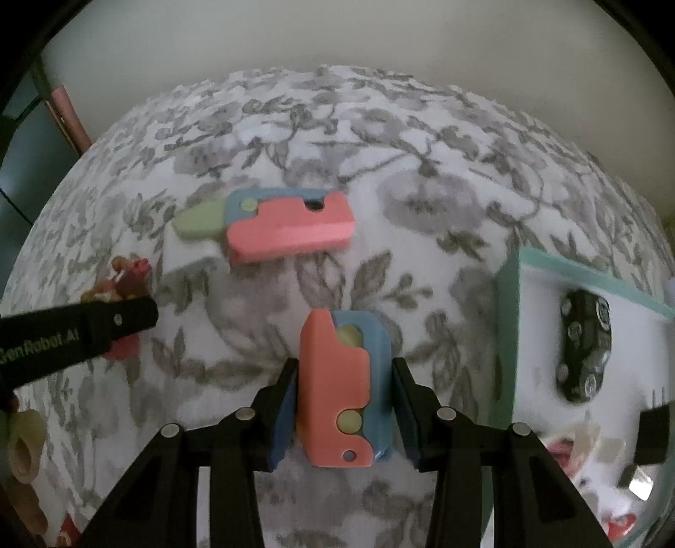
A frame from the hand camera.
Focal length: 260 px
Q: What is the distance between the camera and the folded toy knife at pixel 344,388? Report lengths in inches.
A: Roughly 4.0 inches.
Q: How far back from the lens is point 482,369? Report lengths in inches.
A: Roughly 4.8 inches.
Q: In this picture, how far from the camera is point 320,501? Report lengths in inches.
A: Roughly 3.9 inches.
